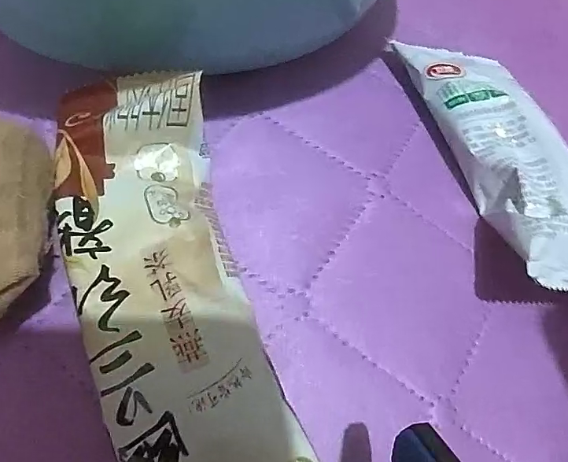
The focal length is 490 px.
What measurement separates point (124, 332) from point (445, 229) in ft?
0.39

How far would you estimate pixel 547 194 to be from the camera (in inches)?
6.41

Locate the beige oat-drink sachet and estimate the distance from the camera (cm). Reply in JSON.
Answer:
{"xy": [172, 297], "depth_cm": 12.4}

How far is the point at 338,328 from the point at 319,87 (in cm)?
10.6

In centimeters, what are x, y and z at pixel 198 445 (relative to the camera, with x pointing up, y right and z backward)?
(-5.0, -1.9, -10.5)

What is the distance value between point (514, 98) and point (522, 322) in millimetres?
96

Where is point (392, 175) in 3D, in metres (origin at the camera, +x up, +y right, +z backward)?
(0.022, 0.042, -0.183)

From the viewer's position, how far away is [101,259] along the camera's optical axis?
0.13 metres

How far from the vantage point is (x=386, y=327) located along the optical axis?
150 mm

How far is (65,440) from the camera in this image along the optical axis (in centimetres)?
11.3

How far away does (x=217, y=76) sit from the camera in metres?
0.20

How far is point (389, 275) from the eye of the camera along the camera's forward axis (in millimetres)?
160

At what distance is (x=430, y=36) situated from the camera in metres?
0.24

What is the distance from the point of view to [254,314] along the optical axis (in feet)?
0.47

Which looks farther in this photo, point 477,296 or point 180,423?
point 477,296

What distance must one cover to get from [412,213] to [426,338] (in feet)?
0.15

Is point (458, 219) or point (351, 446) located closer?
point (351, 446)

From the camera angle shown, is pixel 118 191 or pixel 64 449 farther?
pixel 118 191
